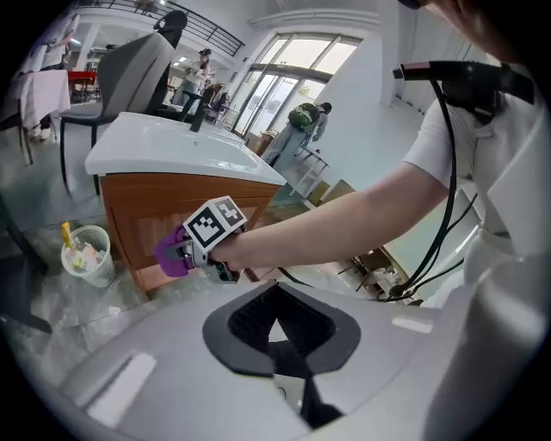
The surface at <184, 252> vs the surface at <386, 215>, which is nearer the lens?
the surface at <386, 215>

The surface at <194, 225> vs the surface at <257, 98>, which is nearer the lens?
the surface at <194, 225>

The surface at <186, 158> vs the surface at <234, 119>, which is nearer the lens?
the surface at <186, 158>

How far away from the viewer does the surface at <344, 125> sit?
About 207.5 centimeters from the camera.

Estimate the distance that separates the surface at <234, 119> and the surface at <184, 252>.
536.6 centimeters or so.

